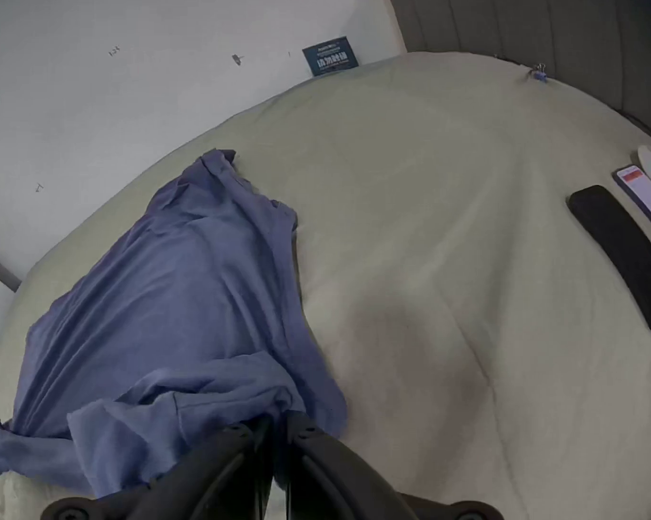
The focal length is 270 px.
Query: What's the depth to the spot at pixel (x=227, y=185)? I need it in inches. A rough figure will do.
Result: ~12in
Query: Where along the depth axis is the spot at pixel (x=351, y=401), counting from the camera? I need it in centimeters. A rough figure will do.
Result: ~15cm
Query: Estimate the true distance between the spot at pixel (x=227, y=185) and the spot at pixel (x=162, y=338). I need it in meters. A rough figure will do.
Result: ~0.19m
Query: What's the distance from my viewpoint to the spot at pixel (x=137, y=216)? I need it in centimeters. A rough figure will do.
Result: ~46cm
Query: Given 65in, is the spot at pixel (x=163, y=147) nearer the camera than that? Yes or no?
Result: yes
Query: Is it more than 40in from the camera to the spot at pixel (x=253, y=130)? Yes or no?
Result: no
